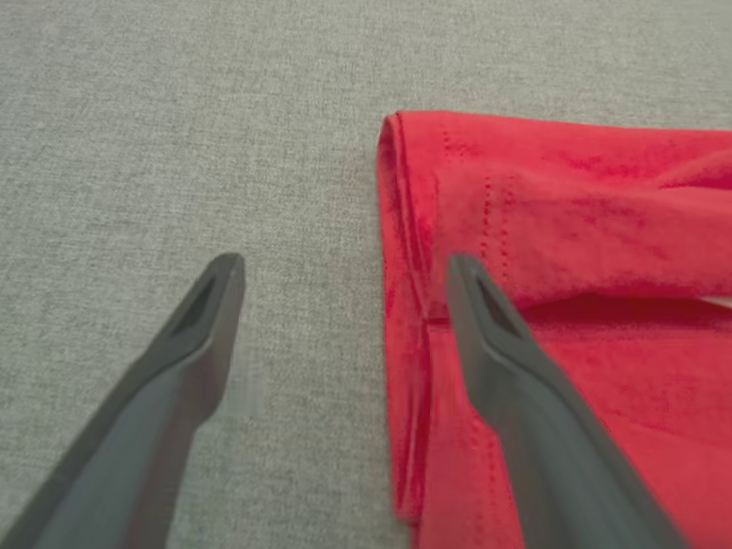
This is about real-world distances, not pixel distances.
[INFO] distance from pixel (355, 209) to pixel (292, 170): 2.6 cm
[INFO] depth at pixel (397, 148): 14.8 cm
[INFO] pixel (397, 148) to pixel (133, 112) straight line: 9.6 cm
